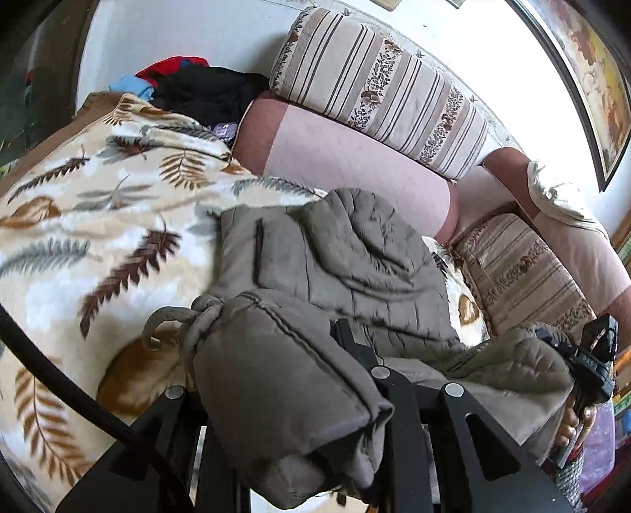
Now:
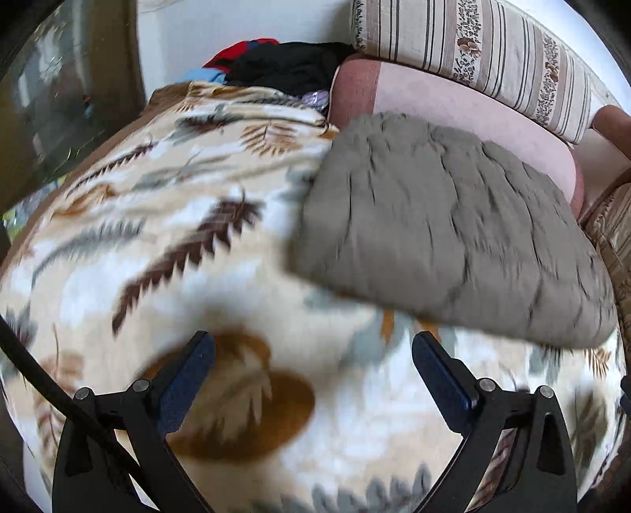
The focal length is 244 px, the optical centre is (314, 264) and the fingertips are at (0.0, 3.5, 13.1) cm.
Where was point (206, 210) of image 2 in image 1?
[139, 238]
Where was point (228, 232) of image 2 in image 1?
[157, 257]
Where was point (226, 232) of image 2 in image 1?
[155, 257]
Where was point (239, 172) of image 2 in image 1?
[161, 206]
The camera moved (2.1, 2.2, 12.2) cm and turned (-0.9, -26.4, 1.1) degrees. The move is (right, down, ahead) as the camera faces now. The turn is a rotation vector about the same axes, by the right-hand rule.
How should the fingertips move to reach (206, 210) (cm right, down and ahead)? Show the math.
Same point in image 1: (139, 238)
Lens distortion: too large to triangulate
Estimated depth ≈ 26.2 cm
Right of the camera ≈ -12.7 cm
Down from the camera ≈ -6.3 cm
From the fingertips = (right, down, depth) − fingertips = (-12.7, -6.3, 26.2) − (0.0, 3.5, 13.1) = (-12.7, -9.8, 13.1) cm
Would closing now pinch that exact spot? no
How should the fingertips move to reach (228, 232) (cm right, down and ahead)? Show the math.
Same point in image 1: (157, 257)
Lens distortion: too large to triangulate
Estimated depth ≈ 24.9 cm
Right of the camera ≈ -9.2 cm
Down from the camera ≈ -3.5 cm
From the fingertips = (right, down, depth) − fingertips = (-9.2, -3.5, 24.9) − (0.0, 3.5, 13.1) = (-9.2, -7.0, 11.8) cm
Would closing now pinch that exact spot? no
